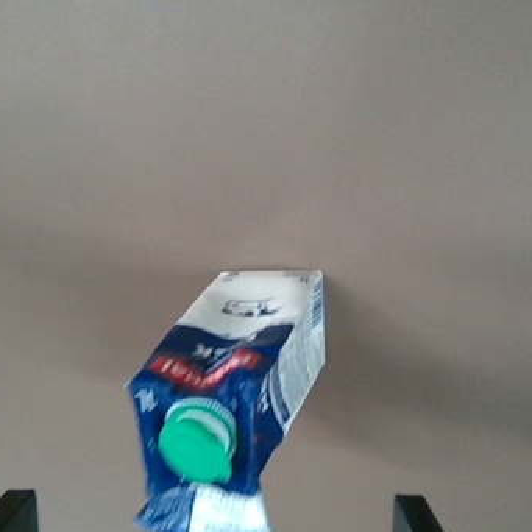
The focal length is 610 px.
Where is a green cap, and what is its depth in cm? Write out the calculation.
Position in the image: (197, 442)
Endpoints: (190, 479), (205, 398)
Span in the image = √((205 - 190)² + (479 - 398)²) = 82 px
True span ≈ 3.5 cm
Depth = focal length × true span / span in the image = 610 × 3.5 / 82 = 26.0 cm
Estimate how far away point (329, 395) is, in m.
0.450
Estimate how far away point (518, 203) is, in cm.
38.6
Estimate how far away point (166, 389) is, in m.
0.259
